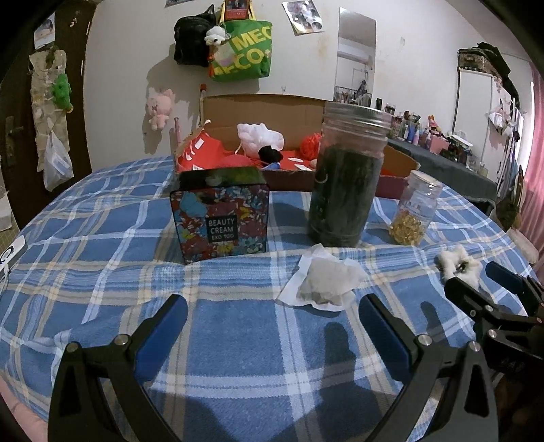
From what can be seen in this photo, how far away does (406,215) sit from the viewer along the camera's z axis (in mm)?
188

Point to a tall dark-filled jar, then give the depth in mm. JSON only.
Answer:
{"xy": [346, 190], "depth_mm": 155}

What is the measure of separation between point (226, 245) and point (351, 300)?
102mm

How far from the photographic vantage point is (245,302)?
135mm

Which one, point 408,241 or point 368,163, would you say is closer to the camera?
point 368,163

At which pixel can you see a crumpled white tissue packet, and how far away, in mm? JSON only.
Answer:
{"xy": [322, 284], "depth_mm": 138}

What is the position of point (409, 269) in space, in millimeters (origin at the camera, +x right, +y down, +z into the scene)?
(130, 31, 166)

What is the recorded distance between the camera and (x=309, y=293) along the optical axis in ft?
0.44

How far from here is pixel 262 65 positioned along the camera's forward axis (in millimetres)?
811

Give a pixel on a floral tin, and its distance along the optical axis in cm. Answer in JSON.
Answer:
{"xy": [221, 221], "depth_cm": 14.4}

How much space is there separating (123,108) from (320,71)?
129.1 cm

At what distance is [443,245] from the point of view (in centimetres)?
18.8

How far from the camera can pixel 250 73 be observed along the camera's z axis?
84.2 cm

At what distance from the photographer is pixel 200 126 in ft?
1.21

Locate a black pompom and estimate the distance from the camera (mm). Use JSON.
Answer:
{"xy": [270, 154], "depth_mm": 343}

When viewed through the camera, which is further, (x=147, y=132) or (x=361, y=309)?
(x=147, y=132)

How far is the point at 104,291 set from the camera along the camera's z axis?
0.12 meters

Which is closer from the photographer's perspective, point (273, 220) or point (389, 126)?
point (389, 126)

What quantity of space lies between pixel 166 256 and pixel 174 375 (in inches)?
4.15

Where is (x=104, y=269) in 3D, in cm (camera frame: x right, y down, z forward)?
(-14.9, 3.0, 13.9)

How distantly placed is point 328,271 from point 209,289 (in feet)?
0.29

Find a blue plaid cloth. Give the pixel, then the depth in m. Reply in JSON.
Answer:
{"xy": [237, 333], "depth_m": 0.115}
